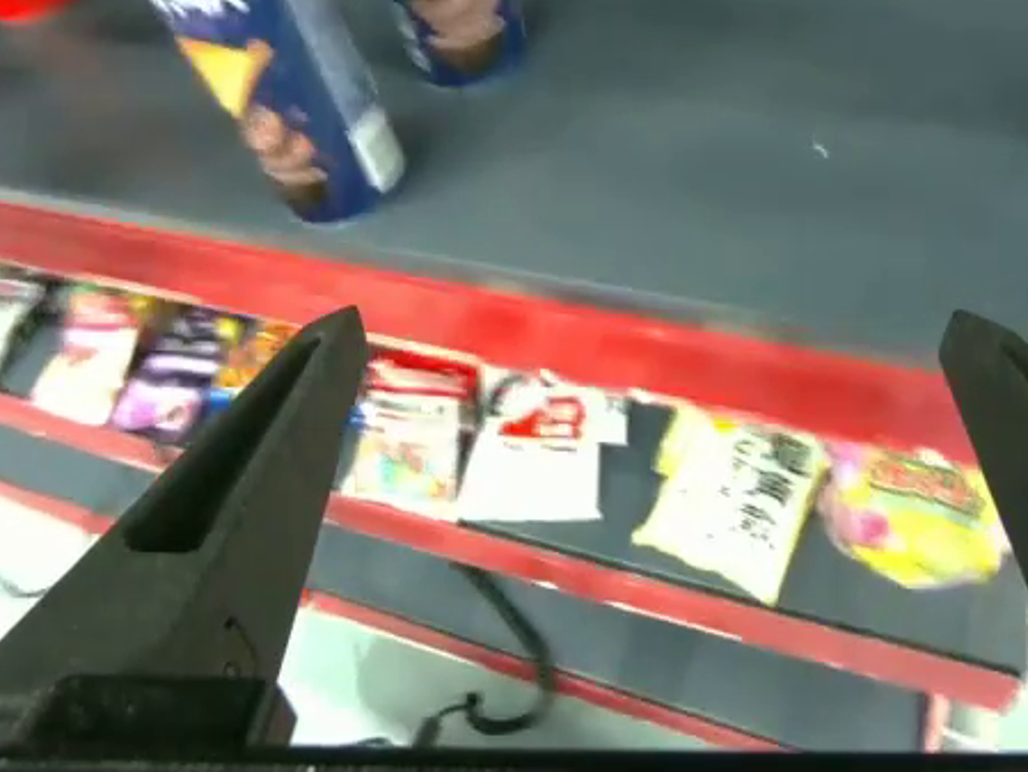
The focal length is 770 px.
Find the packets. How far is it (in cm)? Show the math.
Location: (733, 486)
Opposite edges: (655, 467), (803, 524)
Span in the image = sqrt((803 - 655)^2 + (524 - 467)^2) = 159 px
True span ≈ 14.1 cm
Distance = focal length * true span / span in the image = 770 * 14.1 / 159 = 68.3 cm
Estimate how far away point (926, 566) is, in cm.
61.4
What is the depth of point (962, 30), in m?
0.41
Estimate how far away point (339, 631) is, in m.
1.17
